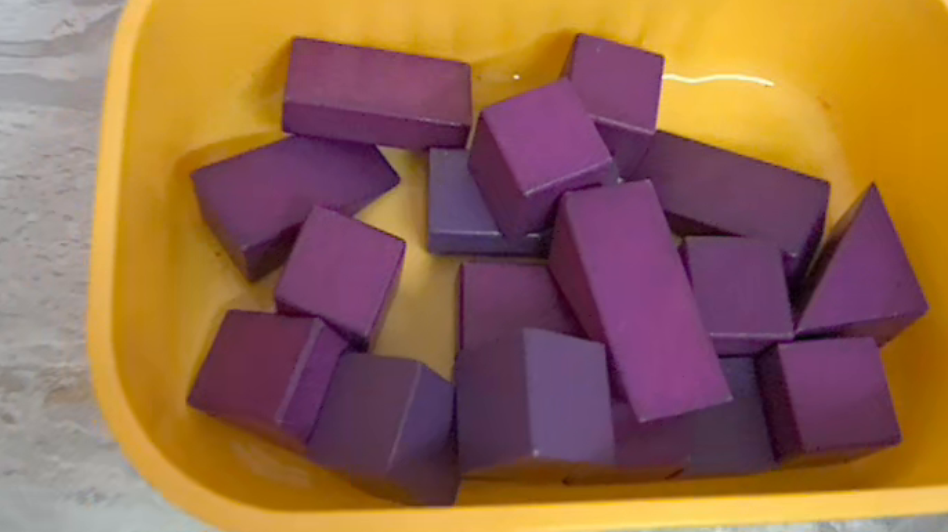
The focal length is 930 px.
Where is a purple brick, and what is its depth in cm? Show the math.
Position in the image: (617, 268)
Edge pixels: (588, 191), (672, 416)
Apparent span = √((672 − 588)² + (416 − 191)²) = 240 px
True span ≈ 6.3 cm
Depth = focal length × true span / apparent span = 930 × 6.3 / 240 = 24.4 cm
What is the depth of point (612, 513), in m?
0.209
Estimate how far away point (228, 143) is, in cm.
30.3
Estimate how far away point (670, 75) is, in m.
0.326
